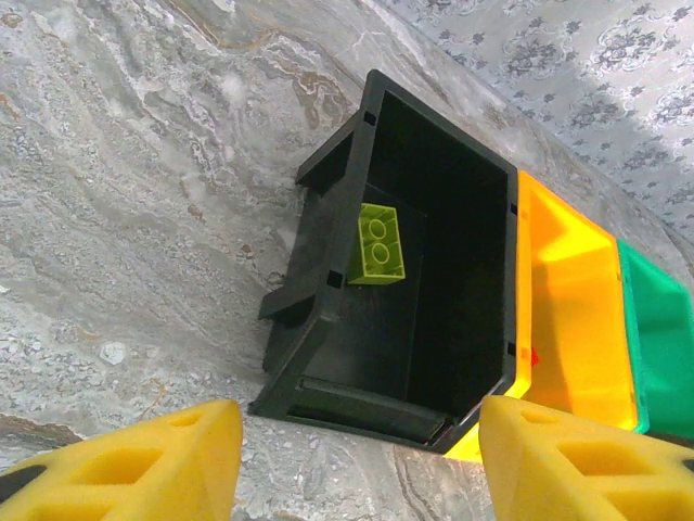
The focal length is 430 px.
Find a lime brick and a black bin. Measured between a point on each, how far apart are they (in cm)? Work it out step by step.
Lime brick: at (375, 244), depth ≈ 26.3 cm
Black bin: at (434, 270), depth ≈ 30.0 cm
Offset in the image plane ≈ 4.6 cm
Depth offset = 30.0 − 26.3 = 3.7 cm
Straight-line distance = √(offset in the image plane² + depth offset²) = √(4.6² + 3.7²) = 5.9 cm
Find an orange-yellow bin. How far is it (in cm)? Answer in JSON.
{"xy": [569, 315], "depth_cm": 33.3}
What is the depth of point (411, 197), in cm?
30.5
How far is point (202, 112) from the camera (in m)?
0.253
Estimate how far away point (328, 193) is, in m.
0.244
